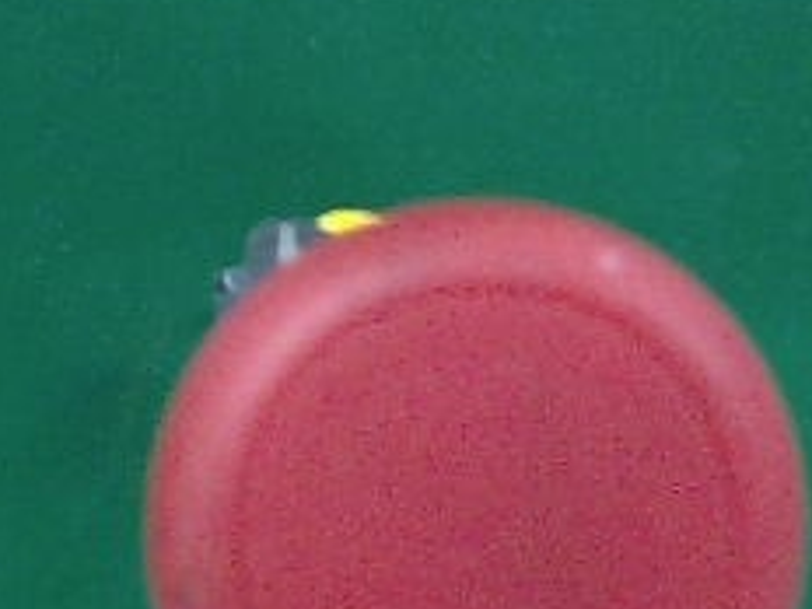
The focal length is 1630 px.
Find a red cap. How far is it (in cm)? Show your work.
Pixel: (474, 530)
Endpoints: (148, 528), (806, 528)
Span in pixels = 806 - 148 = 658 px
Real span: about 6.3 cm
Distance from the camera = focal length * real span / span in pixels = 1630 * 6.3 / 658 = 15.6 cm
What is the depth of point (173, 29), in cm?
16.0
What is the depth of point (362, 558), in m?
0.15
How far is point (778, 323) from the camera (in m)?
0.16
